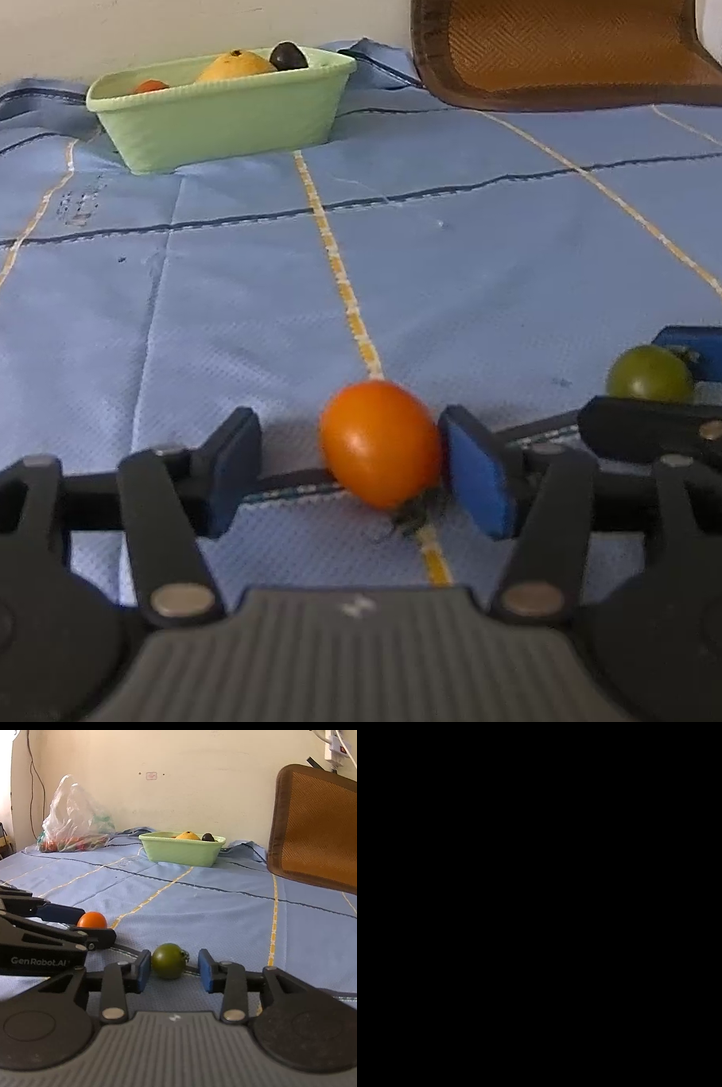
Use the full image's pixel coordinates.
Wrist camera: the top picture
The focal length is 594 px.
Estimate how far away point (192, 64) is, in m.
0.45
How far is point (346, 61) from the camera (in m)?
0.37
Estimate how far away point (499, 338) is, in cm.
19.9
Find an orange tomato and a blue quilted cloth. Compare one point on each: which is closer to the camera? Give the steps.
Orange tomato: at (379, 441), depth ≈ 13.1 cm
Blue quilted cloth: at (183, 312), depth ≈ 21.7 cm
Compare the depths: 13.1 < 21.7
Closer: orange tomato
